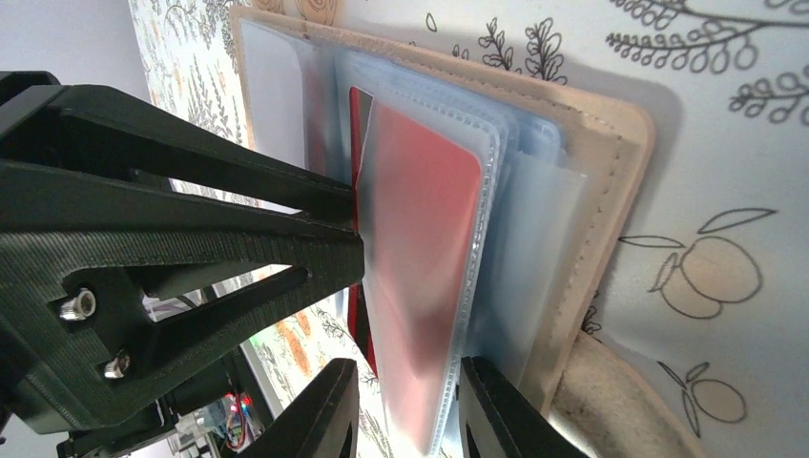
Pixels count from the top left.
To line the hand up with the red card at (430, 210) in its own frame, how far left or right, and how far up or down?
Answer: 0.003 m to the right and 0.039 m up
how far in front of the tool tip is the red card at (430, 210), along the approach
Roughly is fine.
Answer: Roughly 1 centimeter
